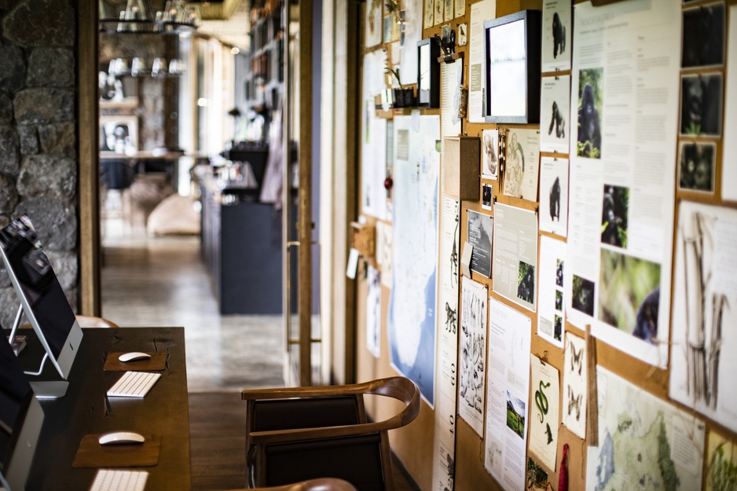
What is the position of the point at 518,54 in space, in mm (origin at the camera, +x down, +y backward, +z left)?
(-552, -2434, -435)

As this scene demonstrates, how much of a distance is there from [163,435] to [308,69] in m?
2.62

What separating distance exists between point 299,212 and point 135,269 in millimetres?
5373

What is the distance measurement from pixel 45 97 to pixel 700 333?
3.68m

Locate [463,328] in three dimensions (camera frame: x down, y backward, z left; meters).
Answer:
(0.31, -3.11, -0.35)

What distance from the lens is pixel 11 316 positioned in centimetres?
435

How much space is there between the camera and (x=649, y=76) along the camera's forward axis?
1.85 m

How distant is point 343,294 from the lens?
188 inches

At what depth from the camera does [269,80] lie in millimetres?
8547

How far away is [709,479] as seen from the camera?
5.56ft

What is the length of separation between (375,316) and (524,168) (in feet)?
6.33

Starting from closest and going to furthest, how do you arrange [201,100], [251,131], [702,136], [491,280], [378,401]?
[702,136], [491,280], [378,401], [251,131], [201,100]

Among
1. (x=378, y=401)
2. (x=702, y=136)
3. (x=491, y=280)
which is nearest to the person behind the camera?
(x=702, y=136)

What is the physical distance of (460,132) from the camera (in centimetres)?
304

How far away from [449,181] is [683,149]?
129cm

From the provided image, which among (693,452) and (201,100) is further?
(201,100)

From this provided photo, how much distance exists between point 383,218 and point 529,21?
6.17 ft

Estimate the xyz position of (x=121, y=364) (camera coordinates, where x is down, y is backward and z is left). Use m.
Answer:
(0.42, -2.98, 0.87)

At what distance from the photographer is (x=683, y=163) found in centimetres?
175

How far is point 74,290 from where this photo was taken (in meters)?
4.55

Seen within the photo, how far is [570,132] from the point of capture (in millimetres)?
2213

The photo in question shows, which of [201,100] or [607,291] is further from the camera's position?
[201,100]

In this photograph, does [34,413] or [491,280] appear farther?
[491,280]
